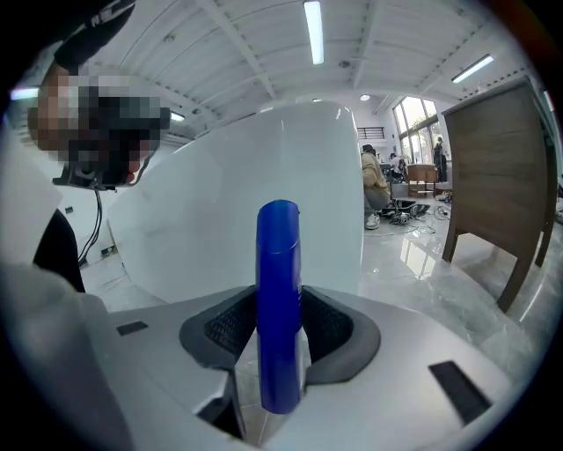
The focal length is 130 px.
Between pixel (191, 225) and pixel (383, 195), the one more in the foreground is pixel (191, 225).
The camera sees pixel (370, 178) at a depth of 1035 mm.
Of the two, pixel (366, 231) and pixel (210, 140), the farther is pixel (366, 231).
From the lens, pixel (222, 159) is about 475 mm away.
